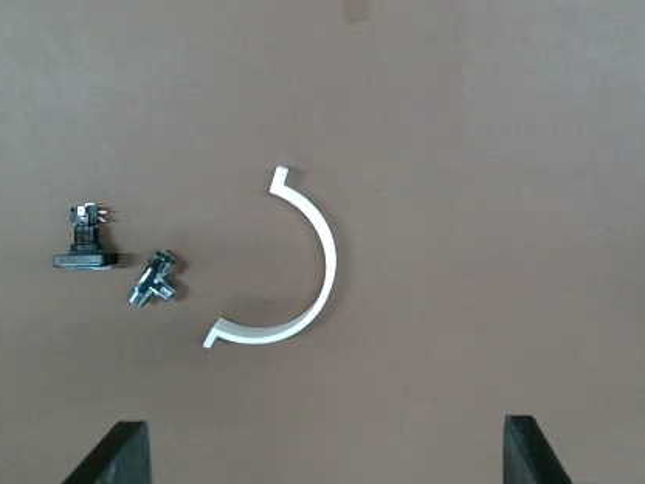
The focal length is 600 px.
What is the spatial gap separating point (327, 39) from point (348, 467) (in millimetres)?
435

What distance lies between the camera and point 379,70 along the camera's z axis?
0.558 metres

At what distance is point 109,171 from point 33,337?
19.7 centimetres

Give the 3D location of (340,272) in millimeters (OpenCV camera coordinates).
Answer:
(19, 29, 601)

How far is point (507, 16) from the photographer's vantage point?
533 mm

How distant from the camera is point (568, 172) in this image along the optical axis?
0.554 metres

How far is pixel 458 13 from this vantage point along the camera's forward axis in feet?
1.767

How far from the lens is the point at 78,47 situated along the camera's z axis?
1.934 feet

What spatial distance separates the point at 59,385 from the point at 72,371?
22 mm

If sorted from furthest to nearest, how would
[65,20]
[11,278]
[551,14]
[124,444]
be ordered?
[11,278], [65,20], [551,14], [124,444]

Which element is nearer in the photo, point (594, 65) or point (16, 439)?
point (594, 65)

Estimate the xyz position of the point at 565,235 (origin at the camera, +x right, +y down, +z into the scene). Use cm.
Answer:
(23.5, -0.7, 56.6)

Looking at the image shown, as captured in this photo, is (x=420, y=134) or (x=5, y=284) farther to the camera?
(x=5, y=284)

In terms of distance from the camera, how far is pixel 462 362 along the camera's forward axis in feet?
1.980

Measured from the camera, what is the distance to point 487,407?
0.609 meters

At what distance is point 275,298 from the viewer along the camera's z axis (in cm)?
61.5

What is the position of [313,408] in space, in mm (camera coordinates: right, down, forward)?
(-8, 171, 633)

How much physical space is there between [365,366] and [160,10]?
1.322ft

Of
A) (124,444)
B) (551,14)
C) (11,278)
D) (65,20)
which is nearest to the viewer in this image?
(124,444)

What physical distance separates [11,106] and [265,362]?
36.0 centimetres

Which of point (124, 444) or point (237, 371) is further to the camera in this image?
point (237, 371)

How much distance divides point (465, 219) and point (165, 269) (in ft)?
0.984

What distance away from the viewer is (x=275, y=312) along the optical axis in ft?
2.026
